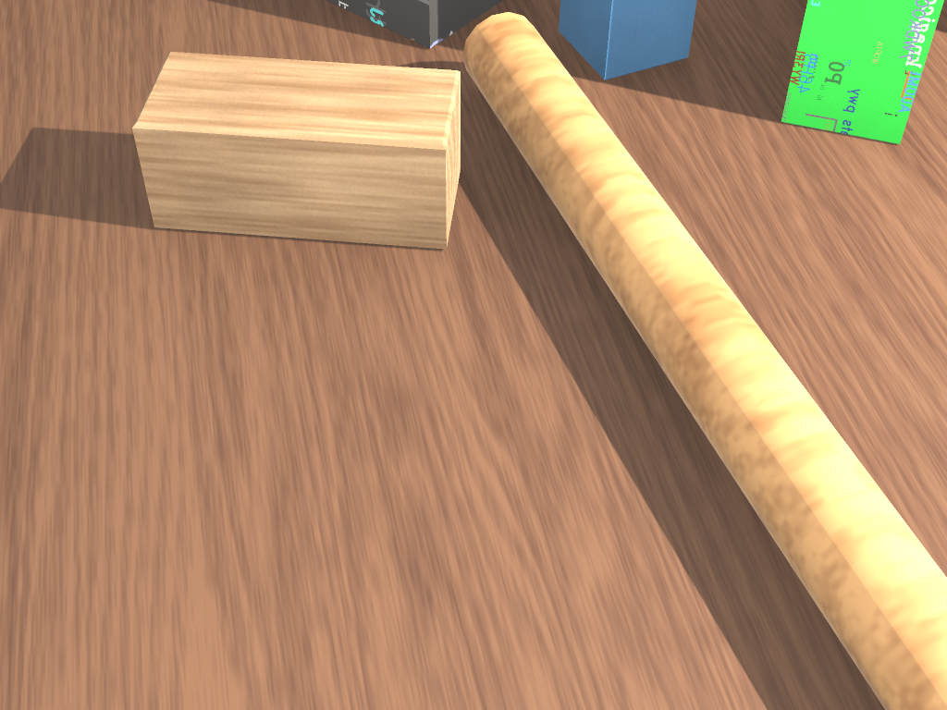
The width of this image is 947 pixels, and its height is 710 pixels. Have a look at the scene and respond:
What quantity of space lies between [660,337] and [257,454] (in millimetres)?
101

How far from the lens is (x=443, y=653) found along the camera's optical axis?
268 millimetres

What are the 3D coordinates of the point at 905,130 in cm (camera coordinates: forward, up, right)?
(39.7, 6.9, 13.4)

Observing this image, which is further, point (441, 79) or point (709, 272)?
point (441, 79)

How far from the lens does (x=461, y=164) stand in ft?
1.258

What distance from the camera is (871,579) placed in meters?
0.254

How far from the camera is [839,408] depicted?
12.48 inches

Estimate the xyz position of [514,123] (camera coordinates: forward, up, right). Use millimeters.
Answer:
(371, 67, 12)

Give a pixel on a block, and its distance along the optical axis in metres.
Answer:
(301, 149), 0.335 metres

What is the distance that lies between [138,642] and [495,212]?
0.161 metres

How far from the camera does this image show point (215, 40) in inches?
16.87

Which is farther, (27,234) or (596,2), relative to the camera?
(596,2)

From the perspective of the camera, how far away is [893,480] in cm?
30.1

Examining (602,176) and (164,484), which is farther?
(602,176)

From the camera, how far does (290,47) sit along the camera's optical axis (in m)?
0.426

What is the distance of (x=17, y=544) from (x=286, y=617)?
6.5 cm

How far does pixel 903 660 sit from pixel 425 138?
0.565ft

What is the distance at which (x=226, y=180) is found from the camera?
1.133 feet
